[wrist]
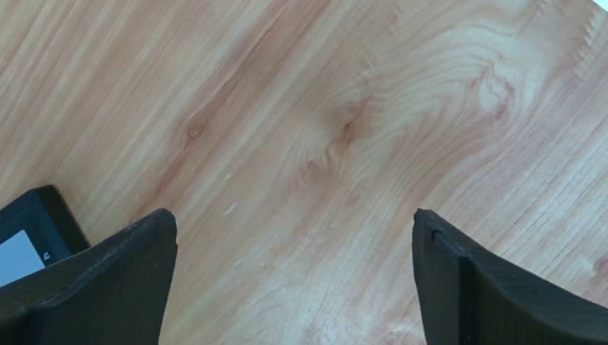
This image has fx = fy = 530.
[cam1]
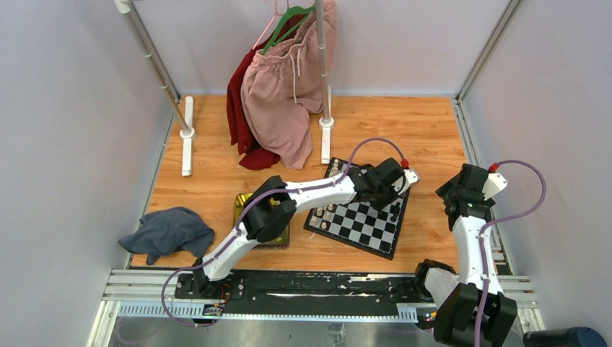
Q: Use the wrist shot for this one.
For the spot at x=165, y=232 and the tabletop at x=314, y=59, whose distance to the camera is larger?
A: the tabletop at x=314, y=59
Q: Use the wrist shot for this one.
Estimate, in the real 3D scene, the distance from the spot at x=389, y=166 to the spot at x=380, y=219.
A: 23 mm
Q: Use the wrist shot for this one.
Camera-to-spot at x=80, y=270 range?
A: 99 mm
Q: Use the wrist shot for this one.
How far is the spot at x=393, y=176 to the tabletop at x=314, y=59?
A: 61 mm
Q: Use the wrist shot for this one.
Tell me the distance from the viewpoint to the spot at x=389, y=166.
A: 228 mm
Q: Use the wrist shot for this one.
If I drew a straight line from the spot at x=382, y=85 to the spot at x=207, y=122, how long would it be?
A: 81 mm
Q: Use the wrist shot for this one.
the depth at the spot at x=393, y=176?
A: 228 mm
